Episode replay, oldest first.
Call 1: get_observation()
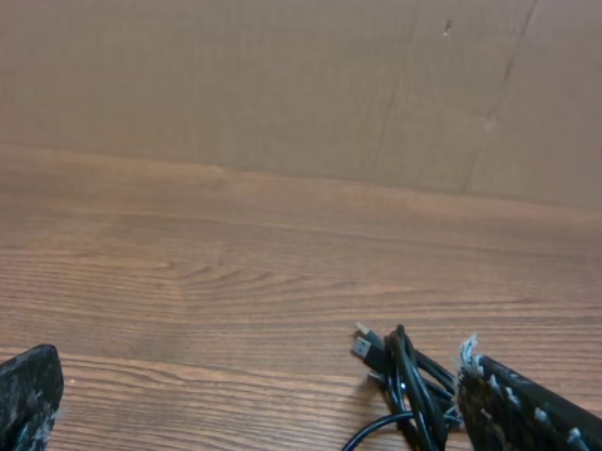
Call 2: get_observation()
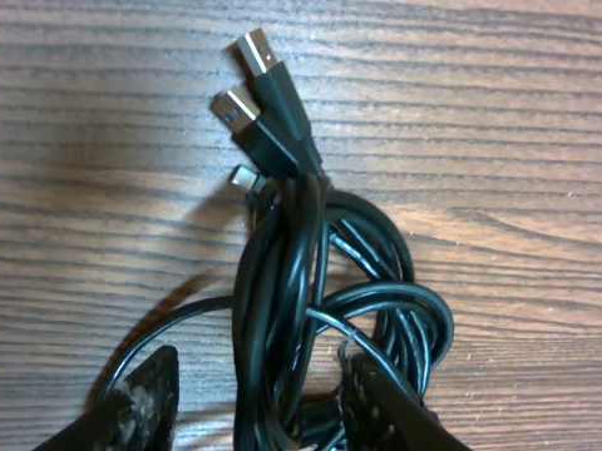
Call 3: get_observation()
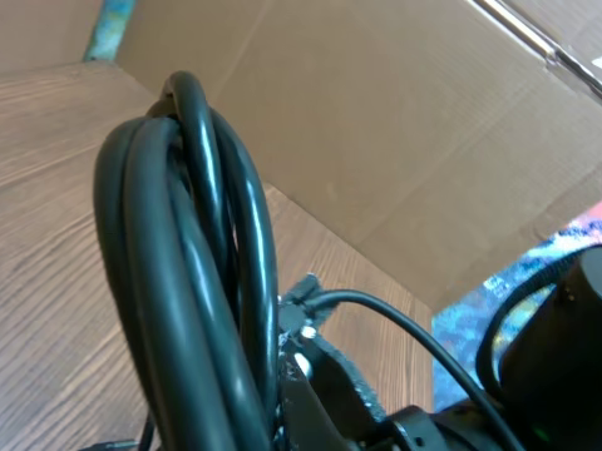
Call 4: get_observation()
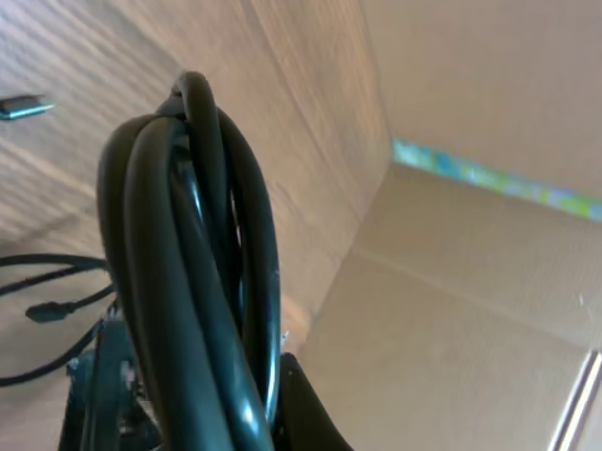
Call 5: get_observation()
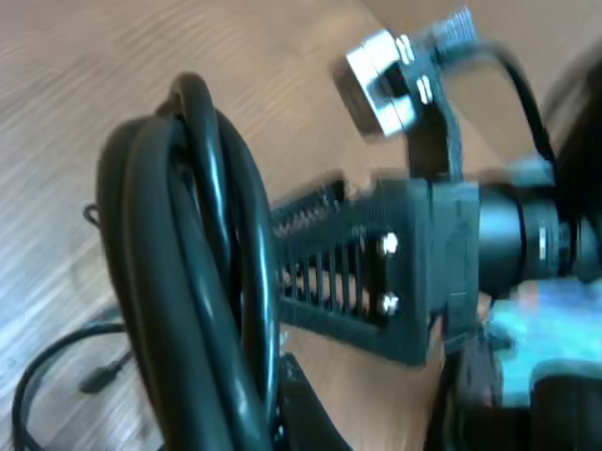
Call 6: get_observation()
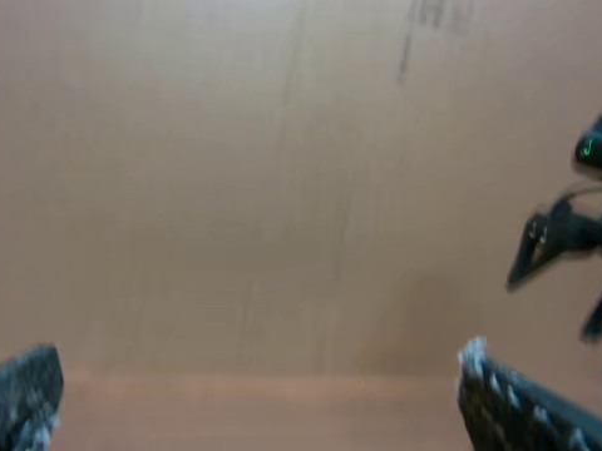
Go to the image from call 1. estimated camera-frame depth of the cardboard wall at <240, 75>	54.8 cm.
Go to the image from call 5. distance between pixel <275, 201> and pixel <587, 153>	27.7 cm.
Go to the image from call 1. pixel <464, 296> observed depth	41.5 cm.
